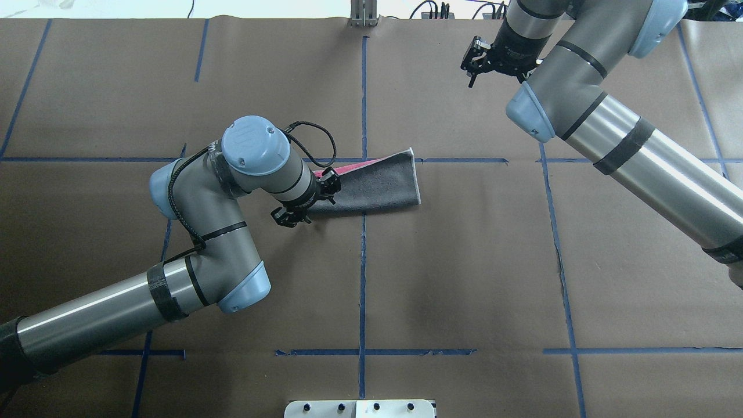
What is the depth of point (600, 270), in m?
0.817
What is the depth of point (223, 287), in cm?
54.1
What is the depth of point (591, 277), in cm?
80.9
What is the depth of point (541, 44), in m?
0.610
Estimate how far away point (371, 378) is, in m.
0.738
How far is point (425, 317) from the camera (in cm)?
78.1
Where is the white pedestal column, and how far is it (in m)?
(357, 408), 0.686 m
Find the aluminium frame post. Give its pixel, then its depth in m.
(363, 13), 0.992 m
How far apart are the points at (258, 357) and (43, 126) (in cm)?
72.3
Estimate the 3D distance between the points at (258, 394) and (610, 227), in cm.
77.4
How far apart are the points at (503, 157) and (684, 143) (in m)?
0.420
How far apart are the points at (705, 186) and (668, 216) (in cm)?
5.2
